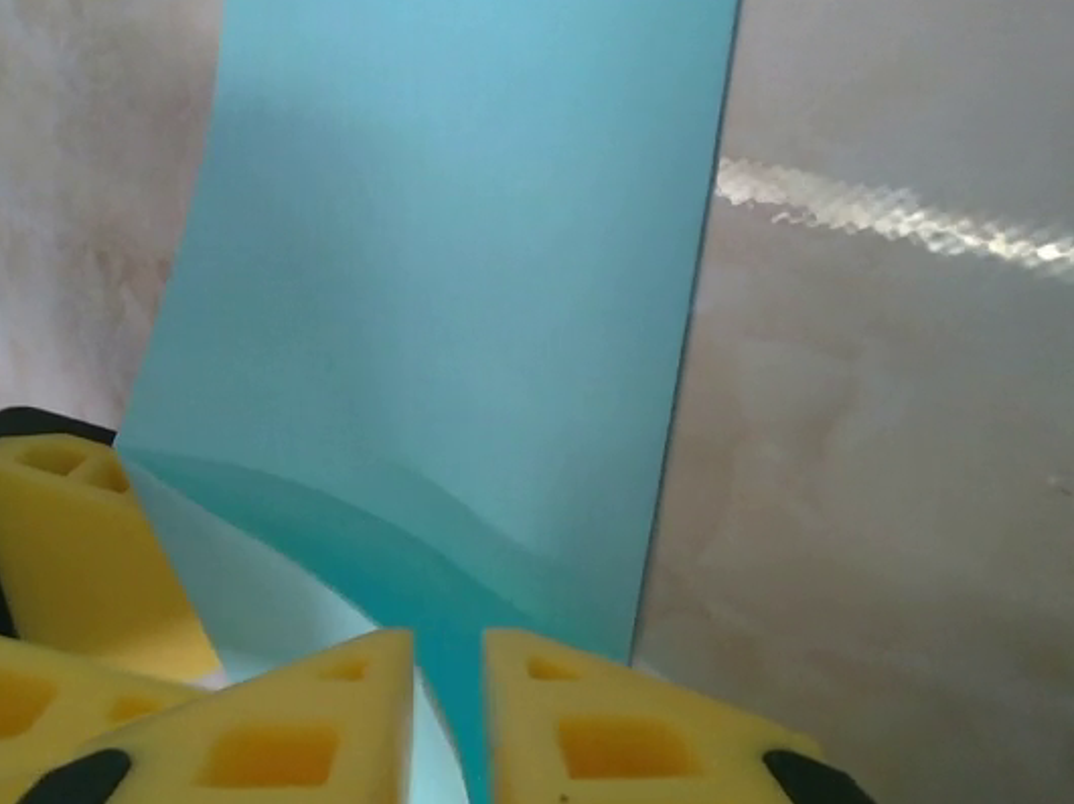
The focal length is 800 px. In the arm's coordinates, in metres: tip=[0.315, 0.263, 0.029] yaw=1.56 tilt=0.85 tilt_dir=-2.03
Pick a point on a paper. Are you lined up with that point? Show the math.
Paper: at (467, 278)
Going straight down, the gripper lands at: (553, 617)
Error right in the picture ≈ -0.015 m
Error up in the picture ≈ 0.045 m
Picture right, in the arm's axes = (cos(yaw), sin(yaw)) = (cos(1.56), sin(1.56)) = (0.011, 1.000)
Picture up, in the arm's axes = (-sin(yaw), cos(yaw)) = (-1.000, 0.011)
Move = error right × picture right + error up × picture up = -0.015 × (0.011, 1.000) + 0.045 × (-1.000, 0.011) = (-0.045, -0.015) m
Target = tip + move = (0.315, 0.263) + (-0.045, -0.015) = (0.270, 0.248) m
Distance to move = √((-0.045)² + (-0.015)²) = 0.047 m
Lined up (within 0.02 m)? 0.047 ≥ 0.02, so no
